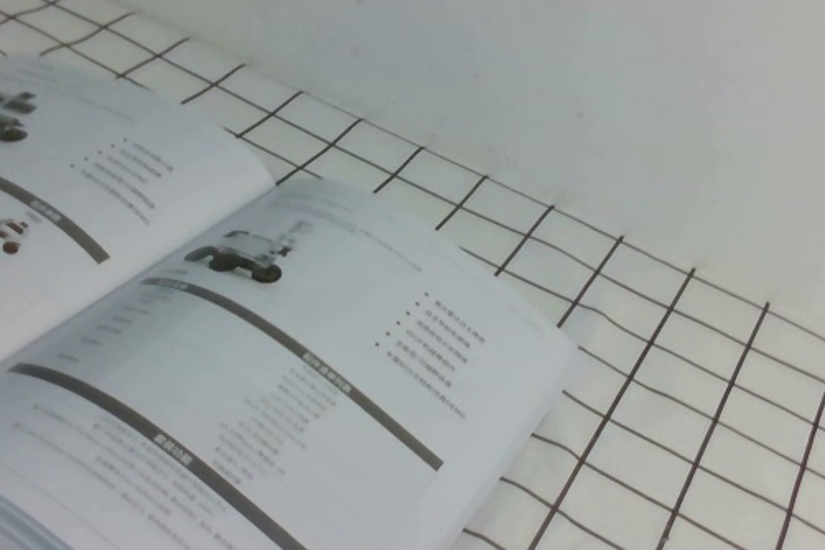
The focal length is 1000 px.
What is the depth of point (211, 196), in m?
0.564
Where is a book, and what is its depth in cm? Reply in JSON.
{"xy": [124, 371], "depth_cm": 42.8}
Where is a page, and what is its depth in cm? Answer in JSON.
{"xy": [262, 435], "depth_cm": 42.2}
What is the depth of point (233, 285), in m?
0.487
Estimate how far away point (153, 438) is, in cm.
40.4
